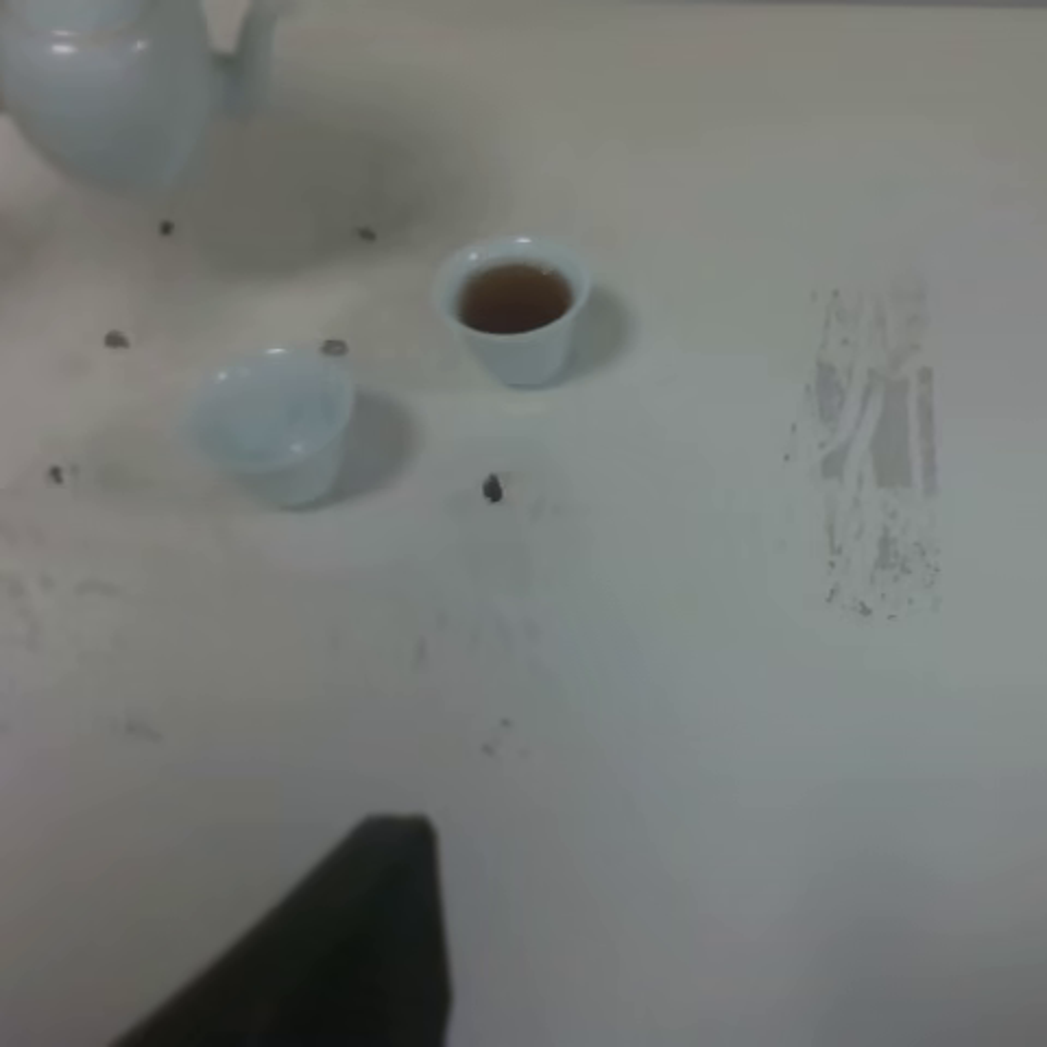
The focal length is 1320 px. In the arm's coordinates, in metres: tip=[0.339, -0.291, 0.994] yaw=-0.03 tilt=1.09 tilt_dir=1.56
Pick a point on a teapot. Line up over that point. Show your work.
Teapot: at (114, 86)
Going straight down, the gripper lands: below the image
Offset right in the image ~ -0.175 m
Offset up in the image ~ 0.311 m
Image right, in the arm's axes = (cos(yaw), sin(yaw)) = (cos(-0.03), sin(-0.03)) = (1.000, -0.030)
Image up, in the arm's axes = (-sin(yaw), cos(yaw)) = (0.030, 1.000)
Move = offset right * image right + offset up * image up = -0.175 * (1.000, -0.030) + 0.311 * (0.030, 1.000) = (-0.166, 0.316) m
Goal = tip + move = (0.339, -0.291) + (-0.166, 0.316) = (0.173, 0.025) m
Distance to move = sqrt((-0.166)**2 + 0.316**2) = 0.357 m
Lined up before the move (within 0.02 m)? 0.357 >= 0.02, so no
